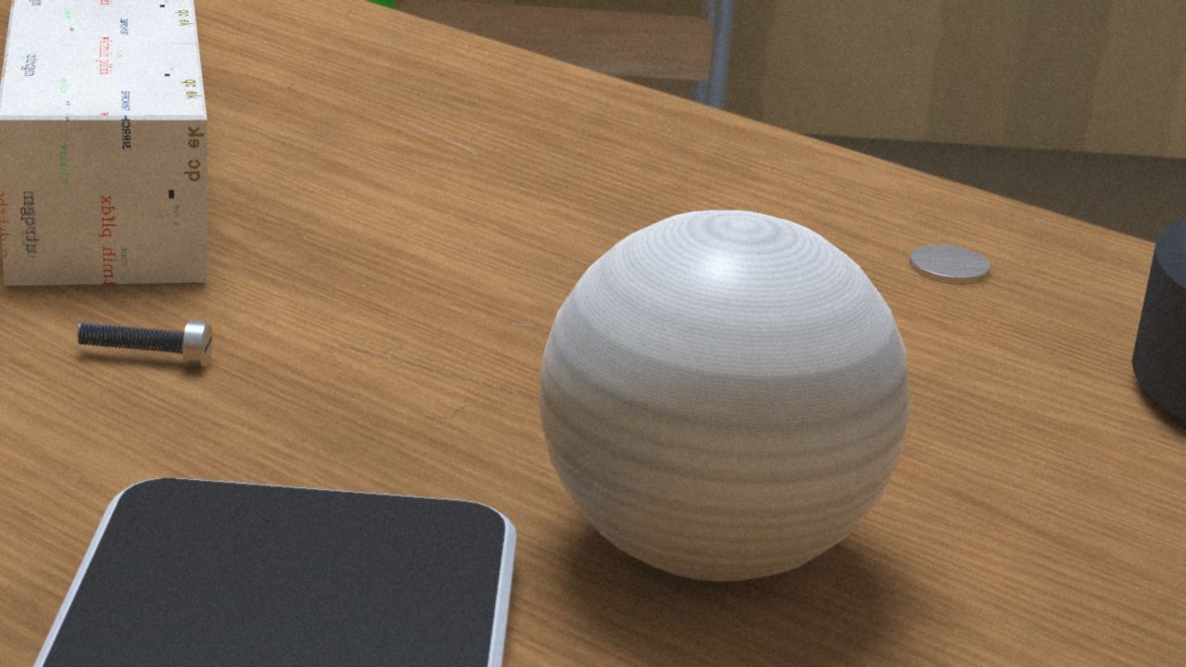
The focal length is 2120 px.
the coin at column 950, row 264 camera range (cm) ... 51
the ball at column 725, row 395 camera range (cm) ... 34
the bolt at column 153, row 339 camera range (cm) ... 44
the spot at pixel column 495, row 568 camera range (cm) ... 36
